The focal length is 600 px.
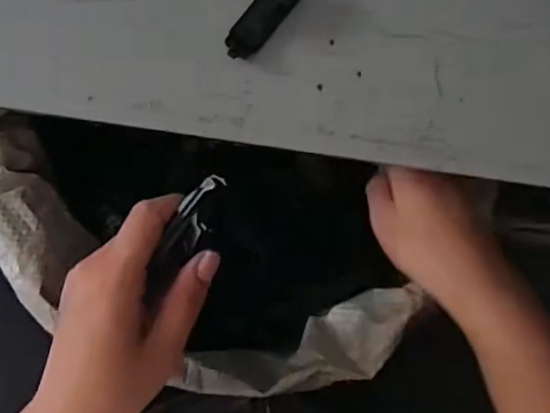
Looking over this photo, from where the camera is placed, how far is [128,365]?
295 millimetres

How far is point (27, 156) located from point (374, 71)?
9.37 inches

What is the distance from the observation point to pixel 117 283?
0.289 m

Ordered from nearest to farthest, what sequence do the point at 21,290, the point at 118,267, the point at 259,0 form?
the point at 118,267 → the point at 259,0 → the point at 21,290

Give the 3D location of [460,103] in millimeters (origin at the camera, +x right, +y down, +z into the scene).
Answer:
(100, -58, 345)

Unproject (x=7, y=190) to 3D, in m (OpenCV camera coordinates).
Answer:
(-0.186, -0.010, 0.400)

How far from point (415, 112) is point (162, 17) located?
149mm

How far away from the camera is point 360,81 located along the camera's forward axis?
341 mm

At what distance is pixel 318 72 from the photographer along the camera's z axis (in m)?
0.336

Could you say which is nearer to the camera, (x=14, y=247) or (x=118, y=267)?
(x=118, y=267)

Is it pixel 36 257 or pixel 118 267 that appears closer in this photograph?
pixel 118 267

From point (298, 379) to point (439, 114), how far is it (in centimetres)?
18.5

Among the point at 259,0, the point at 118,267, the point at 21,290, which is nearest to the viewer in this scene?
the point at 118,267

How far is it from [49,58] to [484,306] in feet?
0.910

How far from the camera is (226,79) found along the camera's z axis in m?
0.328

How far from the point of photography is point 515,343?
35.6cm

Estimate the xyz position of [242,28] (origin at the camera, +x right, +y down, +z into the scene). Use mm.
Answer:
(-18, -97, 319)

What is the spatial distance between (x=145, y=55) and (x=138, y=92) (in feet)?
0.071

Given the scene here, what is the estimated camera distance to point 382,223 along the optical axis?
0.381 m

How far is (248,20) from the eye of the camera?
320 mm

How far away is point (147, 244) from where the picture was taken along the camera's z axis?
0.300 m

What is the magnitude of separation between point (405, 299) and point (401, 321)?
0.015m
